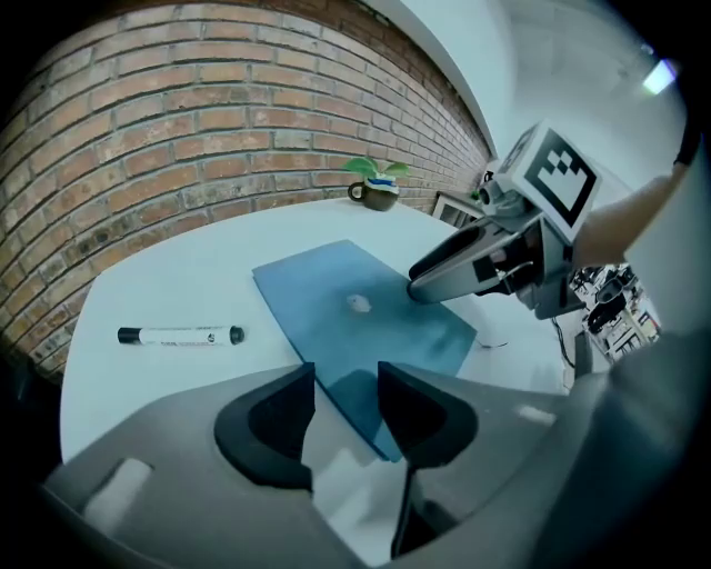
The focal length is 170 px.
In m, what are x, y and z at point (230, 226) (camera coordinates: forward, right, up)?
(0.274, -0.230, 0.106)

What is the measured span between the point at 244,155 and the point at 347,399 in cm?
52.3

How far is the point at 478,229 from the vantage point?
0.141 m

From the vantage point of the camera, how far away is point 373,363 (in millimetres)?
122

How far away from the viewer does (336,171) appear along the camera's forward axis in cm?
52.7

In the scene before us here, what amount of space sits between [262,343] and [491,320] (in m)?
0.258

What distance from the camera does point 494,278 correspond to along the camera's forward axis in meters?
0.109

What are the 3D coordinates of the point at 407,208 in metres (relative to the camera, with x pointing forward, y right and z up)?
(0.496, 0.180, 0.233)

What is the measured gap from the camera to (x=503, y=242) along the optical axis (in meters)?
0.098

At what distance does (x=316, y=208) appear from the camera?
0.382 m

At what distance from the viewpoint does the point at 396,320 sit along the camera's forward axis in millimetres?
153

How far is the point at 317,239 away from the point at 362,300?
0.145 meters

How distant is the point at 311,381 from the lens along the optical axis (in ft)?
0.285

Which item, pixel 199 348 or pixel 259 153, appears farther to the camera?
pixel 259 153

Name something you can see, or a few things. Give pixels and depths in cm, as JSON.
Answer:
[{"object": "notebook", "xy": [356, 306], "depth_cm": 16.0}]

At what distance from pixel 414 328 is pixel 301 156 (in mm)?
535

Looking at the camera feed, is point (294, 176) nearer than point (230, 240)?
No

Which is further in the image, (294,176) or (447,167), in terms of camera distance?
(447,167)
